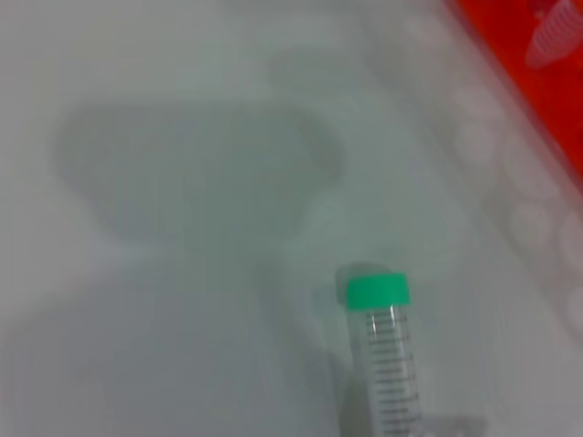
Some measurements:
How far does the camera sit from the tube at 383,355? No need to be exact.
19 cm

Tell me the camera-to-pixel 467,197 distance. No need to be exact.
21 cm

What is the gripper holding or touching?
No gripper can be seen in the photo, so nothing is shown being held or touched by one.

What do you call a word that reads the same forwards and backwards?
A word that reads the same in both directions is called a palindrome.

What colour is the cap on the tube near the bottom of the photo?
Bright green

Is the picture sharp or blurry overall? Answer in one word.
Blurry

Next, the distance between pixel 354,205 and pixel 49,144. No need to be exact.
11 cm

